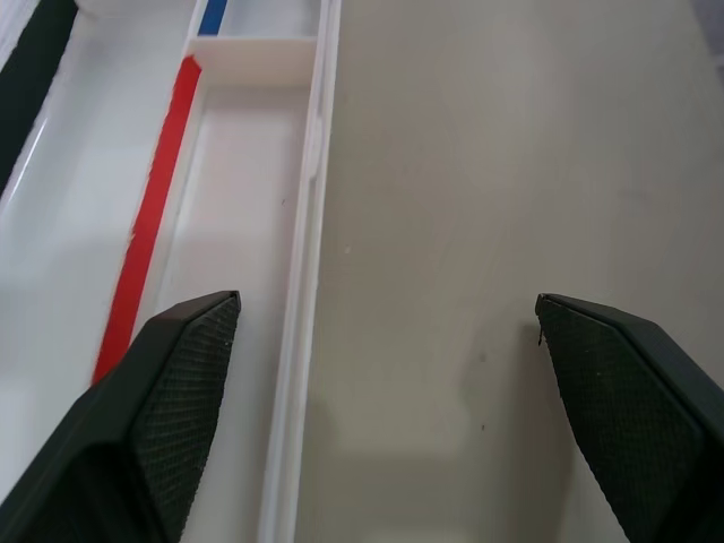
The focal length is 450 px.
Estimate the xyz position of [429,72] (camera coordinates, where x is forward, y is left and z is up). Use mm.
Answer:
(132, -20, 60)

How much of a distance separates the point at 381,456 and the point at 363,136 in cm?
8.2

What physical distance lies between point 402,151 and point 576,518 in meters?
0.095

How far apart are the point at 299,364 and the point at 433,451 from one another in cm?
3.5

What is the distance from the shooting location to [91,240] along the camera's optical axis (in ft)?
0.354

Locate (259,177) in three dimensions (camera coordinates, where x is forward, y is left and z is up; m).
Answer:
(0.116, 0.027, 0.025)

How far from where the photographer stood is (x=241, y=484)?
0.088 m

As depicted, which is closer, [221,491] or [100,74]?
[221,491]

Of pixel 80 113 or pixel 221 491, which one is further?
pixel 80 113

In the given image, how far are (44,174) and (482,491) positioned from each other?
0.130 m

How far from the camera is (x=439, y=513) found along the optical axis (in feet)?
0.295

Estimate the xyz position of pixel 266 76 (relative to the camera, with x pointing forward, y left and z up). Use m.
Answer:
(0.123, 0.026, 0.055)

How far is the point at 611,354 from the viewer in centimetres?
7.4

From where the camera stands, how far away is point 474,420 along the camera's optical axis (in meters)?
0.097

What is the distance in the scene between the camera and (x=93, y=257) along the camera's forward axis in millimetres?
106

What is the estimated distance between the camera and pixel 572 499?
0.090 meters

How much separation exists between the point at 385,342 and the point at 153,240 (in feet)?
0.193

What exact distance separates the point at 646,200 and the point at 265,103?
0.106 m

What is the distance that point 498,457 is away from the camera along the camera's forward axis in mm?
94

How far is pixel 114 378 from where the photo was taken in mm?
62
